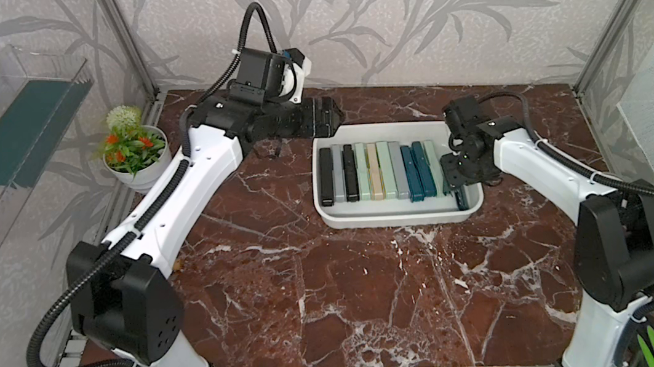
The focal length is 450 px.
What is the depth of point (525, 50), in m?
1.191
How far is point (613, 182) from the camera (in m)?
0.540
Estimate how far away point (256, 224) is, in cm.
97.7
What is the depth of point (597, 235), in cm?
50.0
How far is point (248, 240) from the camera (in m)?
0.951
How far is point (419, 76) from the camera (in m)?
1.253
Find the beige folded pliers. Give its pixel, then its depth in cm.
(377, 190), 99.1 cm
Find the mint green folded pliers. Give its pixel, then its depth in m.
(363, 184), 0.999 m
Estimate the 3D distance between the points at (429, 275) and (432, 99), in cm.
48.7
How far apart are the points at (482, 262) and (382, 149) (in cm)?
32.7
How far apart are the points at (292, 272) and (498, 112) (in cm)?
66.4
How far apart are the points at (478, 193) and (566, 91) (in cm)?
48.7
